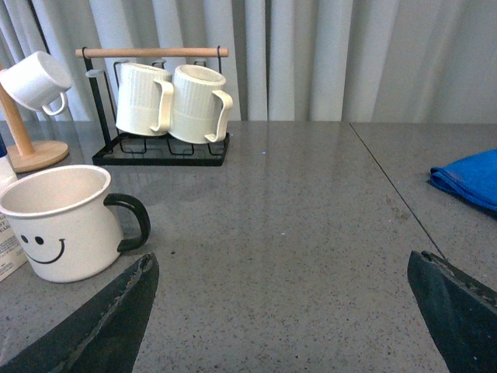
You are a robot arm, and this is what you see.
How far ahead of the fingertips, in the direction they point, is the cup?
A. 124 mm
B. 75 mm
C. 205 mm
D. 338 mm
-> A
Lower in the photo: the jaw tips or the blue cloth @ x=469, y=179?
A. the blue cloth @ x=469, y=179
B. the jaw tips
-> B
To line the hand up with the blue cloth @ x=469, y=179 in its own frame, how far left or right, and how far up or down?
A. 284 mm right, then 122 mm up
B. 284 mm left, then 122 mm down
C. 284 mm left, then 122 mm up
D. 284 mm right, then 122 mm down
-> D
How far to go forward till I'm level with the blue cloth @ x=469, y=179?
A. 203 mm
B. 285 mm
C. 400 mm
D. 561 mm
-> B
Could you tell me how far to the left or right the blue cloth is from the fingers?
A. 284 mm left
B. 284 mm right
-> B
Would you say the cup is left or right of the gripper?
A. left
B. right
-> A
